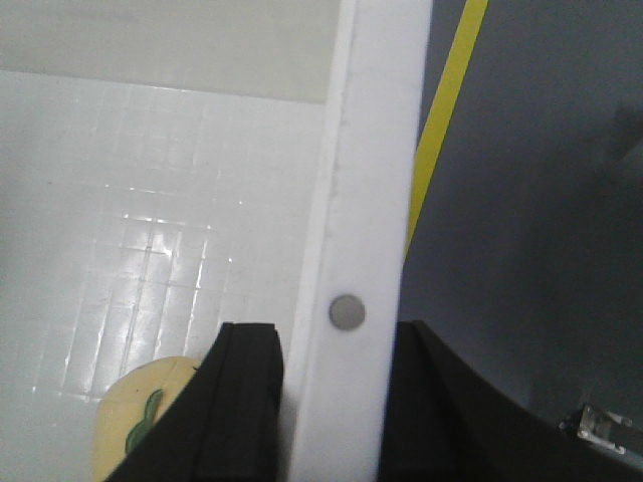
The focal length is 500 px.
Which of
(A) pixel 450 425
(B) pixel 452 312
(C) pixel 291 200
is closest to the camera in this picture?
(A) pixel 450 425

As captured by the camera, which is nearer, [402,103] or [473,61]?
[402,103]

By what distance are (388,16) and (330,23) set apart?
6.19 inches

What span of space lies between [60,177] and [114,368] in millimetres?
131

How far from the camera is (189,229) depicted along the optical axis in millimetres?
308

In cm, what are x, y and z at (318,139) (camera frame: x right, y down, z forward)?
(-0.1, -5.8, 33.5)

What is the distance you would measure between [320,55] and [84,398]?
9.76 inches

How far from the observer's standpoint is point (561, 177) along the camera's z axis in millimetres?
1214

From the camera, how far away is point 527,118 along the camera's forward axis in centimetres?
123.2

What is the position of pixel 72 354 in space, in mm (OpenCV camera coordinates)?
(-150, 79, 305)

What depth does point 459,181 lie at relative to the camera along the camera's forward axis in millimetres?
1193

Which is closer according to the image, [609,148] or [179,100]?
[179,100]

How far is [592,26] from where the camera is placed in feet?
4.074

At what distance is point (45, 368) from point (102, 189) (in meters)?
0.116

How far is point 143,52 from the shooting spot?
0.309 m

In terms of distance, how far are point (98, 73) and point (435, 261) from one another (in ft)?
3.090

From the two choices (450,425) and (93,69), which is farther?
(93,69)

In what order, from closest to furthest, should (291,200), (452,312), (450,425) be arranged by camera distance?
(450,425) < (291,200) < (452,312)

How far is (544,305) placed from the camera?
1.169 metres

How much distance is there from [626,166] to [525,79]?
316 mm

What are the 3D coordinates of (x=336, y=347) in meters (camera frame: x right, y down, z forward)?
(0.002, 0.019, 0.077)

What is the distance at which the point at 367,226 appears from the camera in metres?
0.085

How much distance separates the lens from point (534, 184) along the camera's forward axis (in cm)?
120.6
